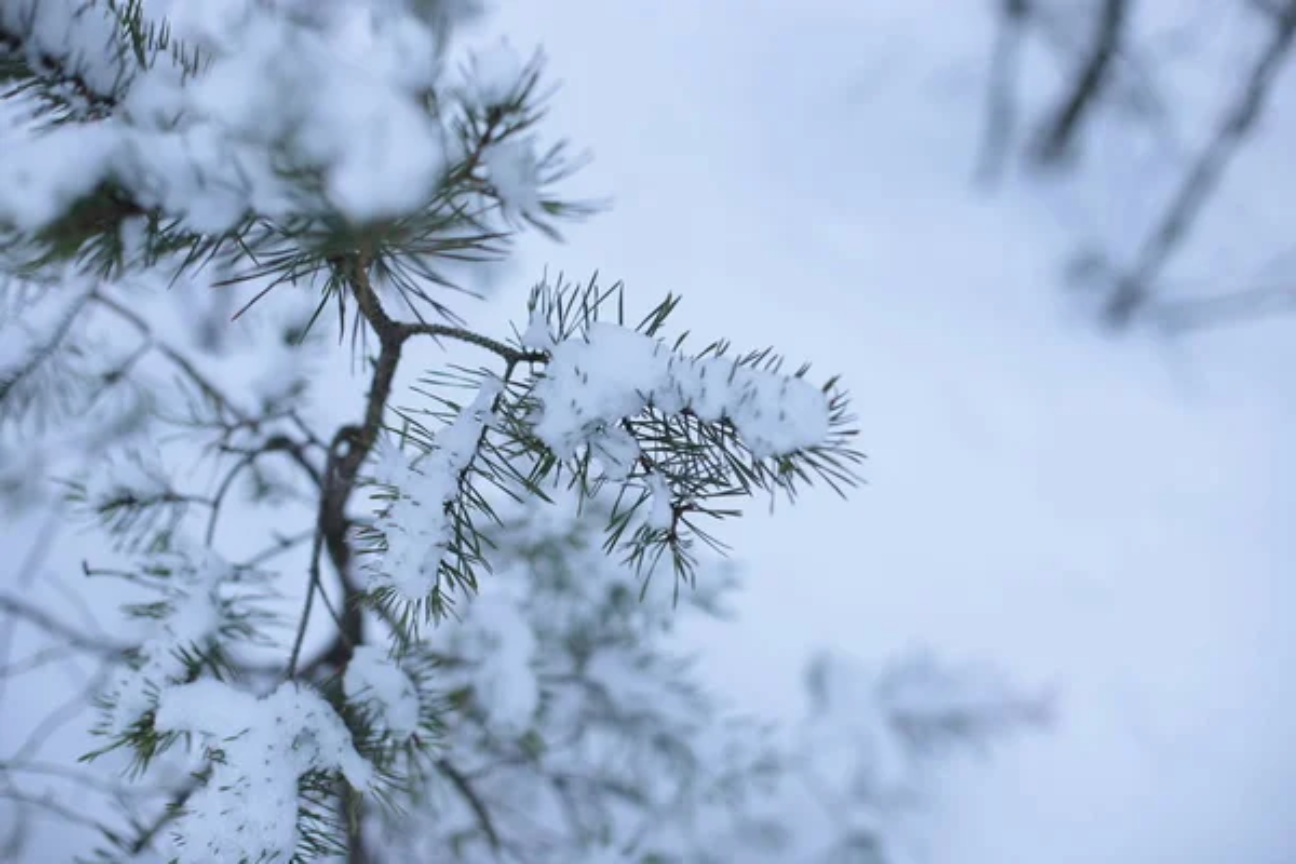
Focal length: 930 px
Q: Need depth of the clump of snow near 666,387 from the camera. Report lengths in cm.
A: about 45.1 centimeters
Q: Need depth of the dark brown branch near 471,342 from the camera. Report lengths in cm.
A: about 51.3 centimeters
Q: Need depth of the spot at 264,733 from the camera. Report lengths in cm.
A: about 51.9 centimeters
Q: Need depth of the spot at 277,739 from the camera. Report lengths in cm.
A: about 52.2 centimeters
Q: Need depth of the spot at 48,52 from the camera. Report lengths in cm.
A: about 42.7 centimeters
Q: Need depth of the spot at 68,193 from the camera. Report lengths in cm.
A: about 39.1 centimeters
